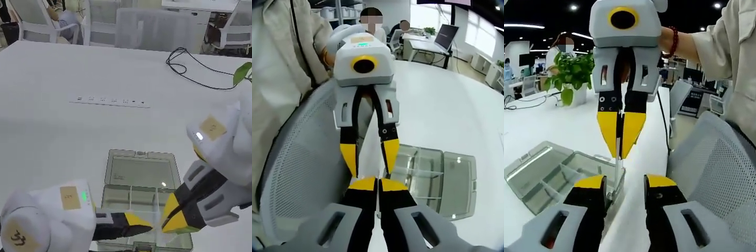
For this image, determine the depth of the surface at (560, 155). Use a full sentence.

The estimated depth of the surface at (560, 155) from the camera is 248 millimetres.

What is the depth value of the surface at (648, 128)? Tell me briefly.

The surface at (648, 128) sits 474 millimetres from the camera.

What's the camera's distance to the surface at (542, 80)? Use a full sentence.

In camera coordinates, the surface at (542, 80) has a depth of 3032 millimetres.

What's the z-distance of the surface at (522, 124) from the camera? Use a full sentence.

The distance from the camera to the surface at (522, 124) comes out to 396 millimetres.

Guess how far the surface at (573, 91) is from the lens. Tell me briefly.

The camera depth at the surface at (573, 91) is 586 millimetres.

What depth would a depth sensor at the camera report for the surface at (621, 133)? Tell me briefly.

The surface at (621, 133) sits 122 millimetres from the camera.

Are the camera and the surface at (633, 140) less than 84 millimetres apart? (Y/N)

N

